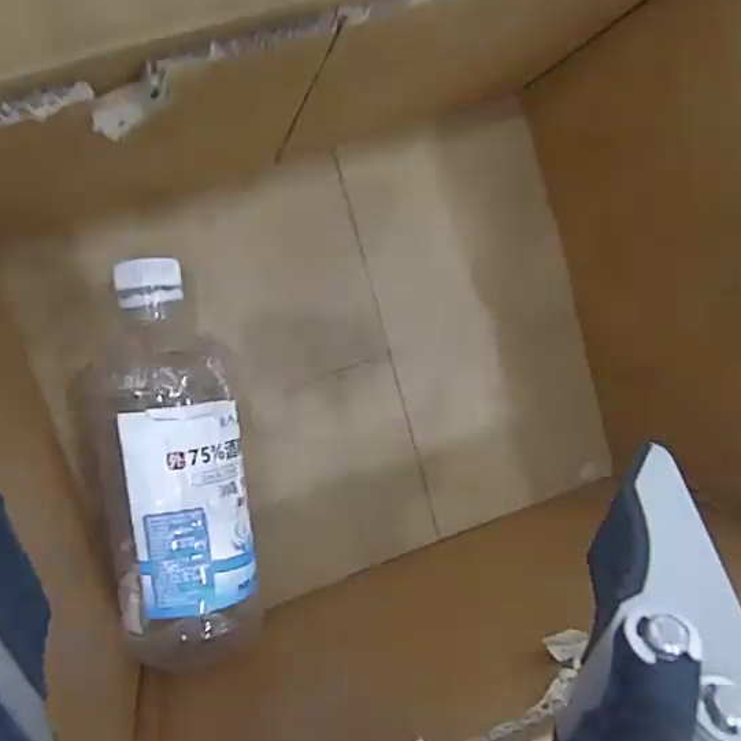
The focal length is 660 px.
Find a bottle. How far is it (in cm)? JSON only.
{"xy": [165, 412], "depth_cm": 28.1}
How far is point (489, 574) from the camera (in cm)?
31.9
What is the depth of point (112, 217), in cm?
31.8
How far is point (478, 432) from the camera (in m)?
0.371
